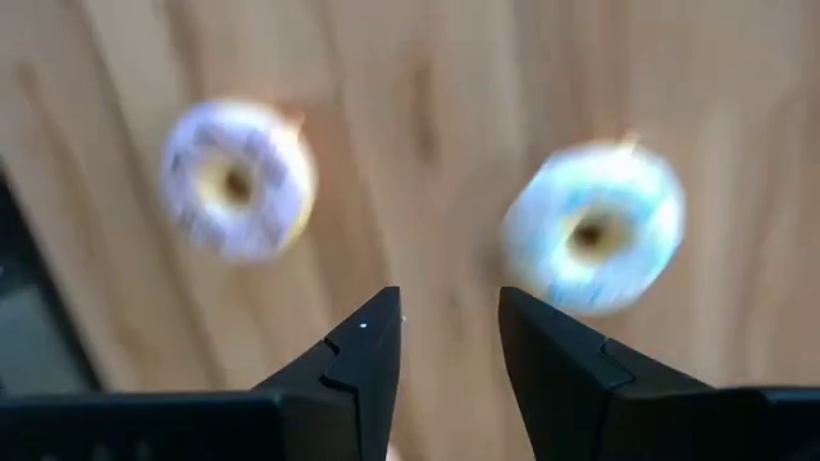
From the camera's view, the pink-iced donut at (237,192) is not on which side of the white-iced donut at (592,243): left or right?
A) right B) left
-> A
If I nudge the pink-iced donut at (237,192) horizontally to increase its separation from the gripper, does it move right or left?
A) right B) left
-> B
